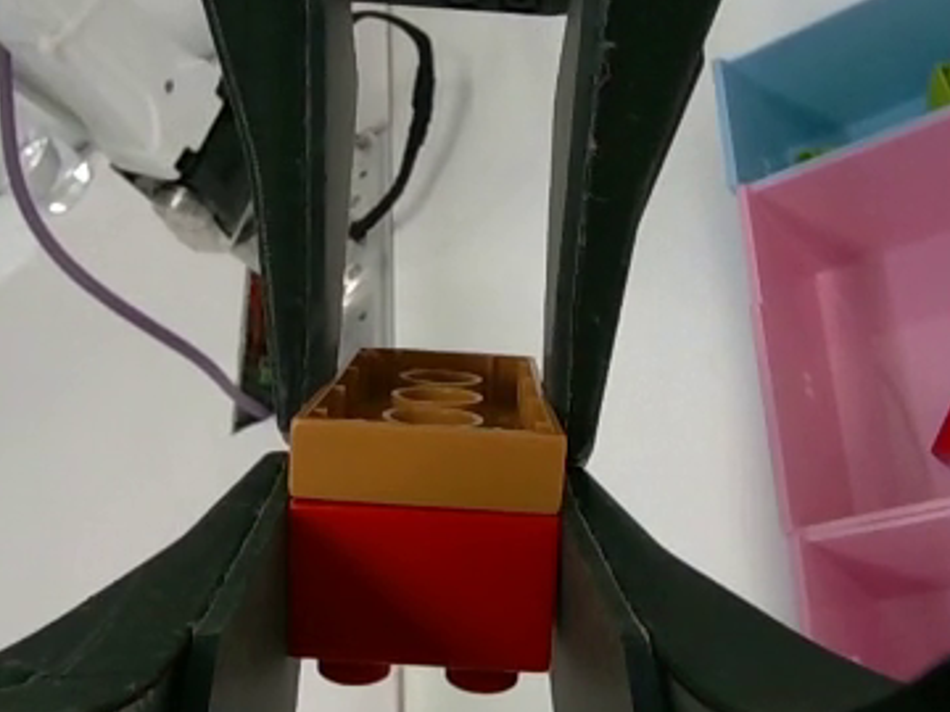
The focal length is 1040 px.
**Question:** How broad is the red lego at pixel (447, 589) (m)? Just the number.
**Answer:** 0.019

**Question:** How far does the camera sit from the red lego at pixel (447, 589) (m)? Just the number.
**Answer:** 0.120

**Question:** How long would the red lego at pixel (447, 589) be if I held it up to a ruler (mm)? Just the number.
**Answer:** 31

